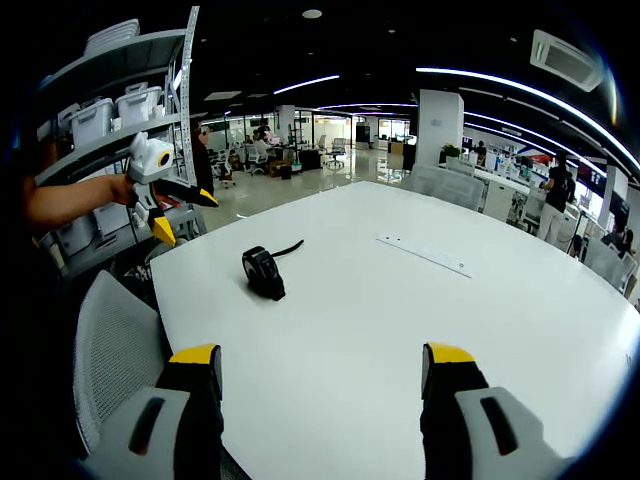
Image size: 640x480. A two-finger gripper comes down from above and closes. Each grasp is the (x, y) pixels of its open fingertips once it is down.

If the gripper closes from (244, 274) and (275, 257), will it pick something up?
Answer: Yes

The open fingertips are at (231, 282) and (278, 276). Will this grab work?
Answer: No

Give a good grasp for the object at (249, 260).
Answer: [[238, 269], [283, 263]]

